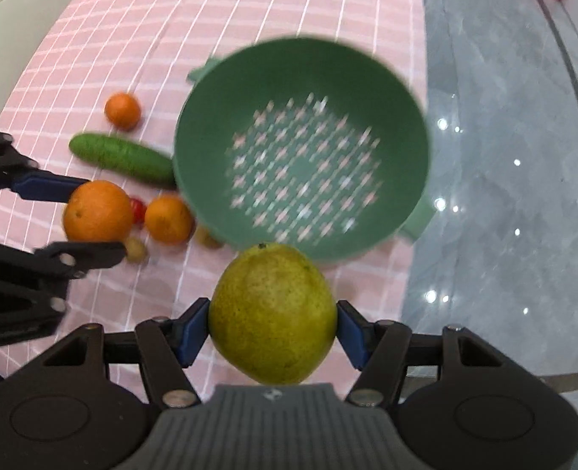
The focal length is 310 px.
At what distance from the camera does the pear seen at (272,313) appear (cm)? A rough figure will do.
11 cm

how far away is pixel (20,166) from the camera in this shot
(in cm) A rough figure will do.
12 cm

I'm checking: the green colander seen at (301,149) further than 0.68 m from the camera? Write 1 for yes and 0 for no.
0

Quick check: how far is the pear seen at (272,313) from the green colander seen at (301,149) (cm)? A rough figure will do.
22 cm

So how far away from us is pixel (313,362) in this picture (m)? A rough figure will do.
0.12 m

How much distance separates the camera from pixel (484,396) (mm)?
53 mm

